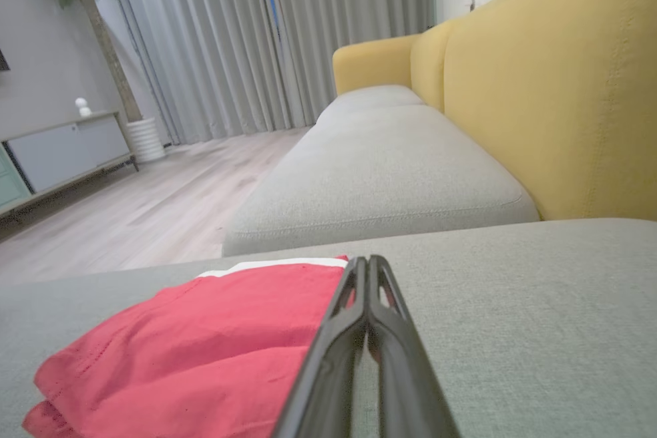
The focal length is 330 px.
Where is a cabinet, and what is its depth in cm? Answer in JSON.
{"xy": [63, 151], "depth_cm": 202.9}
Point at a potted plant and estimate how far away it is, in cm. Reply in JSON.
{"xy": [145, 139], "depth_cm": 278.8}
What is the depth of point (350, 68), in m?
2.491
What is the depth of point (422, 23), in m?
3.016
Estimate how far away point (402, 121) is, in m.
1.065
